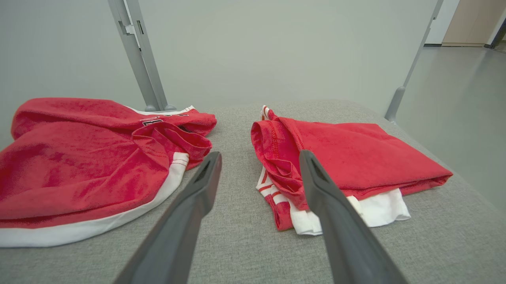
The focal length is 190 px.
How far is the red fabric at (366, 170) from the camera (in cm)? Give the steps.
Actual span ≈ 22.1 cm
Edges: (256, 155), (445, 182)
Span in the image = √((445 − 256)² + (182 − 155)²) = 191 px
Depth = focal length × actual span ÷ span in the image = 190 × 22.1 ÷ 191 = 22.0 cm
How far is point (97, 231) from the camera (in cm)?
17.6
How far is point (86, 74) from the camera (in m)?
0.600
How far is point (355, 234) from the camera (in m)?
0.061
